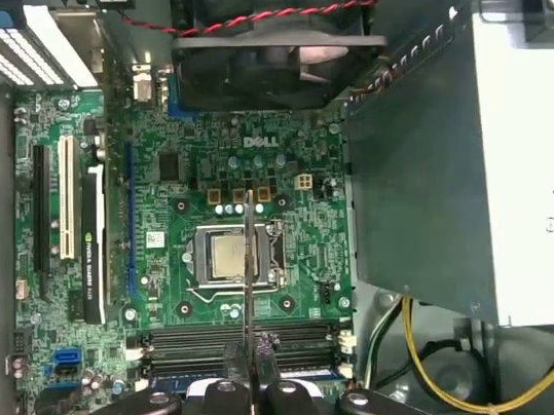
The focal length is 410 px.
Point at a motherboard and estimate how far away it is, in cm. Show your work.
Pixel: (135, 184)
Edge pixels: (15, 254), (348, 232)
Size in pixels = sqrt((348 - 15)^2 + (254 - 232)^2) = 334 px
True size ≈ 24.6 cm
Distance from the camera = focal length * true size / size in pixels = 410 * 24.6 / 334 = 30.2 cm
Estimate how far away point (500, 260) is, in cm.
16.7
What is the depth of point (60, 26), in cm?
20.8
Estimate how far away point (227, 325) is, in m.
0.29
